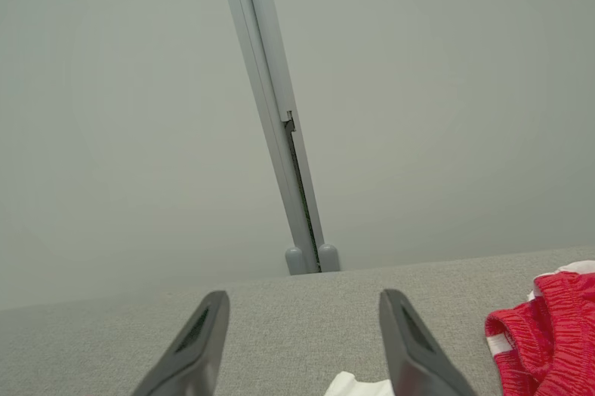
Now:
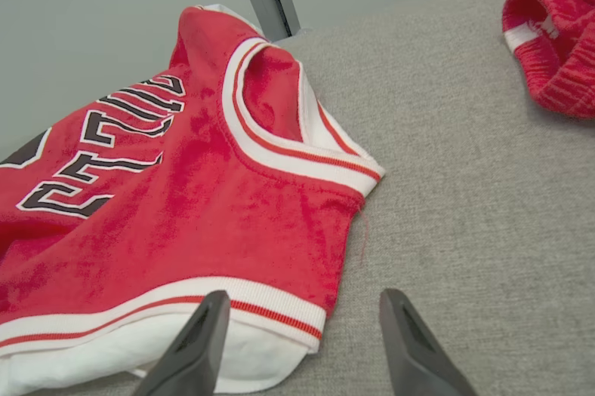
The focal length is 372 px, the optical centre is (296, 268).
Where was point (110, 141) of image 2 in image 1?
hidden
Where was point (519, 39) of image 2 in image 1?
[497, 347]
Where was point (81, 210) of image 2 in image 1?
out of view
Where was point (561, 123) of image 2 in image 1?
out of view
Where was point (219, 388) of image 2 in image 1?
out of view
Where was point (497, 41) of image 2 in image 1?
[481, 340]
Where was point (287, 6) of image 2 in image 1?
[315, 225]
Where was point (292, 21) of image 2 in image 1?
[317, 236]
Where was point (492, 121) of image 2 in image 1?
out of view
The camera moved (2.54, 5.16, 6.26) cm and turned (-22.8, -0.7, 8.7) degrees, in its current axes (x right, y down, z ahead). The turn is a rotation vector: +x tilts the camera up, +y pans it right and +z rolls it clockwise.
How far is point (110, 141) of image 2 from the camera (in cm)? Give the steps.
Same point in image 1: hidden, so can't triangulate
Depth ≈ 23.4 cm
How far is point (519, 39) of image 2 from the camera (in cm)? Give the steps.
Same point in image 1: (497, 347)
Lens distortion: too large to triangulate
Depth ≈ 19.3 cm
